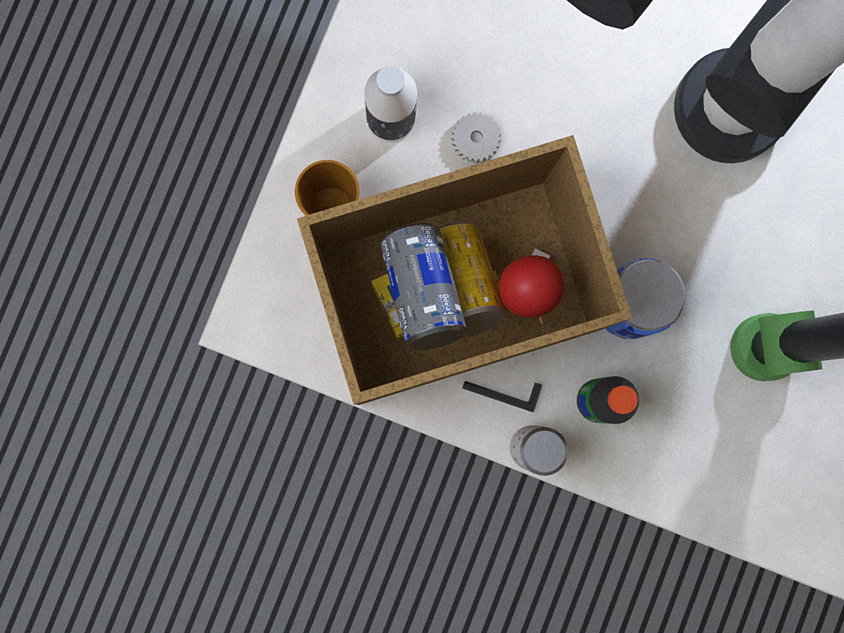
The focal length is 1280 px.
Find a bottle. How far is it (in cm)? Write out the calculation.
Position in the image: (608, 400)
Opposite edges: (608, 377), (608, 423)
Apparent span = 423 - 377 = 46 px
Physical span ~ 5.0 cm
Depth = focal length * physical span / apparent span = 1280 * 5.0 / 46 = 139.1 cm
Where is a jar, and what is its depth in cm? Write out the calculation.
Position in the image: (649, 298)
Opposite edges: (641, 337), (655, 259)
Apparent span = sqrt((655 - 641)**2 + (337 - 259)**2) = 79 px
Physical span ~ 8.8 cm
Depth = focal length * physical span / apparent span = 1280 * 8.8 / 79 = 142.6 cm
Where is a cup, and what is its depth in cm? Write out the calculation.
Position in the image: (325, 186)
Opposite edges: (295, 193), (354, 175)
Apparent span = sqrt((354 - 295)**2 + (193 - 175)**2) = 62 px
Physical span ~ 7.0 cm
Depth = focal length * physical span / apparent span = 1280 * 7.0 / 62 = 144.5 cm
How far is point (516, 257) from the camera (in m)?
1.535
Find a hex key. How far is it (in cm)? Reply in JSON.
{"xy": [506, 397], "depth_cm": 151.7}
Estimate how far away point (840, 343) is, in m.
1.278
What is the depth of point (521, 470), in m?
1.520
